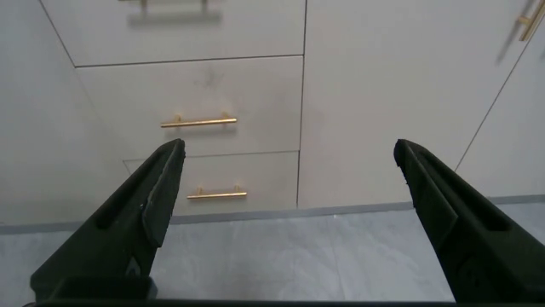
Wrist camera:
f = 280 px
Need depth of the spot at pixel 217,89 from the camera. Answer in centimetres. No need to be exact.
54 centimetres
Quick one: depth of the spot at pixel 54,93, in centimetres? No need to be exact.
53 centimetres
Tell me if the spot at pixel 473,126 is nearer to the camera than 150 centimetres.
yes
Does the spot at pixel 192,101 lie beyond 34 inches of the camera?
no
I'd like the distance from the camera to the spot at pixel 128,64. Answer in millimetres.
497 millimetres
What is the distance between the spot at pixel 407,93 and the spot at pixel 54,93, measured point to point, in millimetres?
694 millimetres
